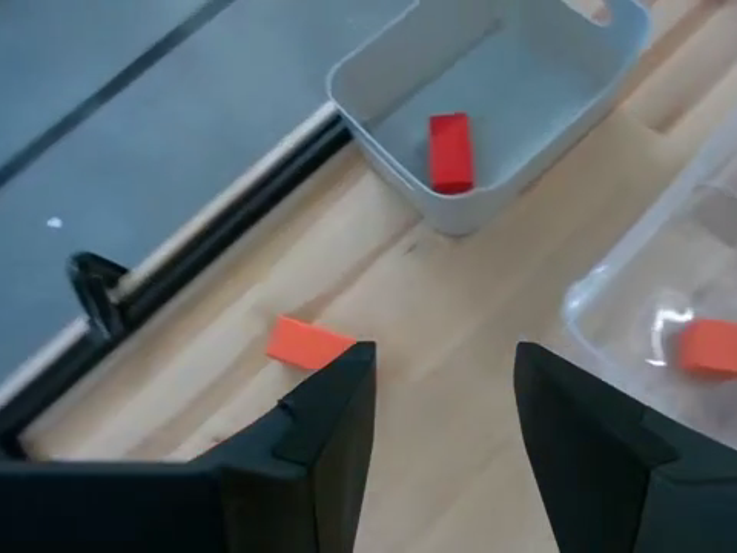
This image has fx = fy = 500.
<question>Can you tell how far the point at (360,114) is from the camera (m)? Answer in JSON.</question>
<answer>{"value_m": 0.392}</answer>
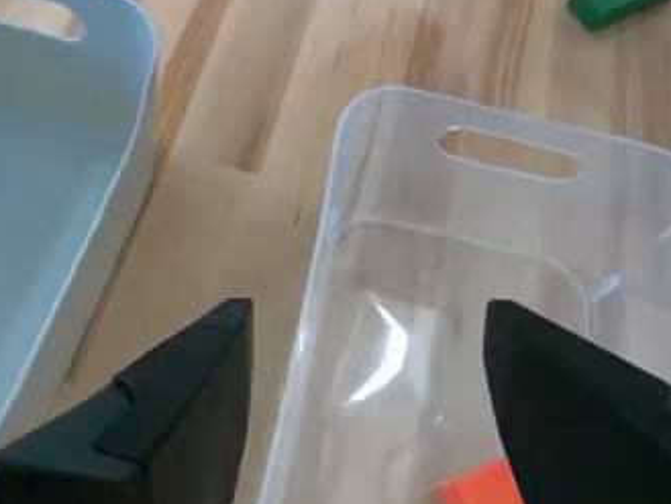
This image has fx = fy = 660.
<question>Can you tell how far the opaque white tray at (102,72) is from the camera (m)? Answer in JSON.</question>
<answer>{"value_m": 0.266}</answer>
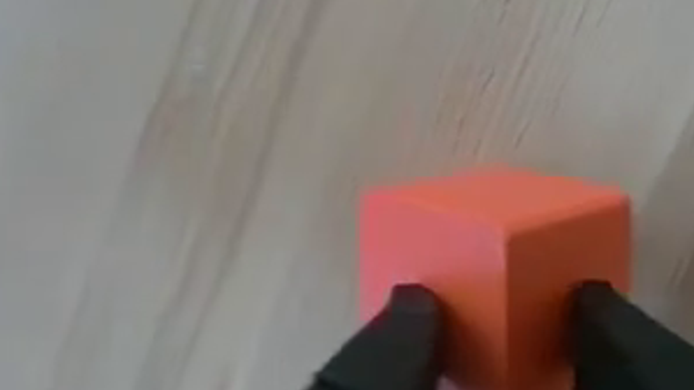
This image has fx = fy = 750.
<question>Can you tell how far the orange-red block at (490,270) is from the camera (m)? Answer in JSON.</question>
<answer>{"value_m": 0.093}</answer>
